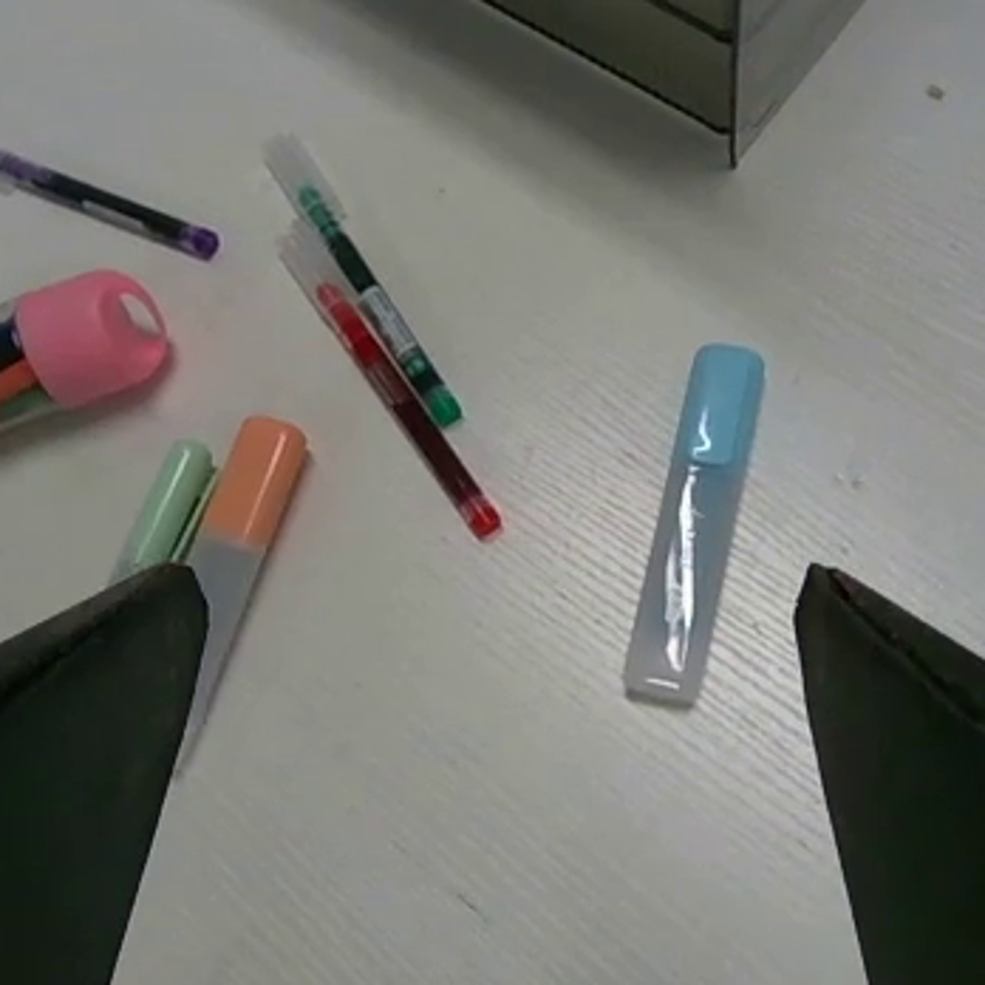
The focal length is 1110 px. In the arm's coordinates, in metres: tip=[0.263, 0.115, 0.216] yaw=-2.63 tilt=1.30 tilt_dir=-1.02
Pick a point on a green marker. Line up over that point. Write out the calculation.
Green marker: pixel (284, 157)
Spot straight below the gripper: (609, 789)
Offset right in the picture ≈ -0.123 m
Offset up in the picture ≈ 0.239 m
Picture right, in the arm's axes = (cos(yaw), sin(yaw)) = (cos(-2.63), sin(-2.63)) = (-0.872, -0.490)
Picture up, in the arm's axes = (-sin(yaw), cos(yaw)) = (0.490, -0.872)
Move = offset right · picture right + offset up · picture up = -0.123 · (-0.872, -0.490) + 0.239 · (0.490, -0.872) = (0.224, -0.148) m
New position = tip + move = (0.263, 0.115) + (0.224, -0.148) = (0.487, -0.033) m
Distance to move = √(0.224² + (-0.148)²) = 0.268 m
Already lined up (within 0.02 m)? 0.268 ≥ 0.02, so no
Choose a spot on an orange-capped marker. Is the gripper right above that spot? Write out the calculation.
Orange-capped marker: pixel (267, 459)
Spot straight below the gripper: (609, 789)
Offset right in the picture ≈ -0.111 m
Offset up in the picture ≈ 0.105 m
Picture right, in the arm's axes = (cos(yaw), sin(yaw)) = (cos(-2.63), sin(-2.63)) = (-0.872, -0.490)
Picture up, in the arm's axes = (-sin(yaw), cos(yaw)) = (0.490, -0.872)
Move = offset right · picture right + offset up · picture up = -0.111 · (-0.872, -0.490) + 0.105 · (0.490, -0.872) = (0.148, -0.037) m
New position = tip + move = (0.263, 0.115) + (0.148, -0.037) = (0.411, 0.078) m
Distance to move = √(0.148² + (-0.037)²) = 0.153 m
Lined up (within 0.02 m)? 0.153 ≥ 0.02, so no
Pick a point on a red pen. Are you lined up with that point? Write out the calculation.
Red pen: pixel (298, 253)
Spot straight below the gripper: (609, 789)
Offset right in the picture ≈ -0.113 m
Offset up in the picture ≈ 0.194 m
Picture right, in the arm's axes = (cos(yaw), sin(yaw)) = (cos(-2.63), sin(-2.63)) = (-0.872, -0.490)
Picture up, in the arm's axes = (-sin(yaw), cos(yaw)) = (0.490, -0.872)
Move = offset right · picture right + offset up · picture up = -0.113 · (-0.872, -0.490) + 0.194 · (0.490, -0.872) = (0.194, -0.114) m
New position = tip + move = (0.263, 0.115) + (0.194, -0.114) = (0.457, 0.001) m
Distance to move = √(0.194² + (-0.114)²) = 0.225 m
Lined up (within 0.02 m)? 0.225 ≥ 0.02, so no
